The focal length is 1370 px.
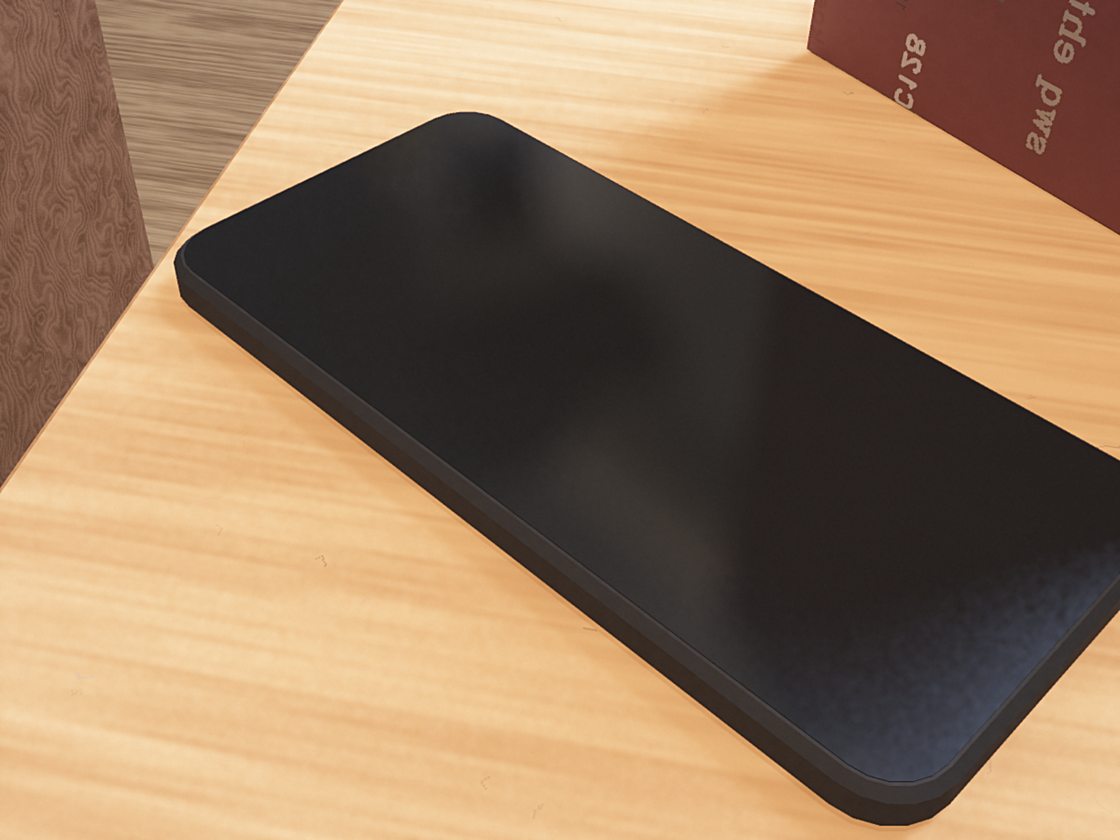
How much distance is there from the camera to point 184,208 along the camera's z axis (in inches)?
57.78

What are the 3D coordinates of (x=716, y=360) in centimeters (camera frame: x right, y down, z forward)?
(2.5, -0.9, 21.8)

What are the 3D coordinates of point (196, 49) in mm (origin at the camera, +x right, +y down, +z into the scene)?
(-458, -467, 1722)

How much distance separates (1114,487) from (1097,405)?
29mm

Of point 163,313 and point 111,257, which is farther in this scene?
point 111,257

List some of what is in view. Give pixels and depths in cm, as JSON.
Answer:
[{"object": "phone", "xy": [687, 450], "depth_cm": 20.3}]

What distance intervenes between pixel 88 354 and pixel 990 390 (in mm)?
738

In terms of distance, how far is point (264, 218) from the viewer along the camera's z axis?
24.3cm

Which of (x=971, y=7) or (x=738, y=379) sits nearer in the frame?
(x=738, y=379)

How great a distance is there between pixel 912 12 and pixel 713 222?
0.066 metres

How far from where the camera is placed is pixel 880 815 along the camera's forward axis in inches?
6.46

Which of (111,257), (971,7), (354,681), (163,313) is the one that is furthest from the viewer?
(111,257)

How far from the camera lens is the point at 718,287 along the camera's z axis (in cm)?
23.2

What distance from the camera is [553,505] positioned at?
19.4 cm

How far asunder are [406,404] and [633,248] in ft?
0.180

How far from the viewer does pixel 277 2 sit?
1819 millimetres

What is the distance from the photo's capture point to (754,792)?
170 millimetres

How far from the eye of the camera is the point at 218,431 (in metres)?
0.215
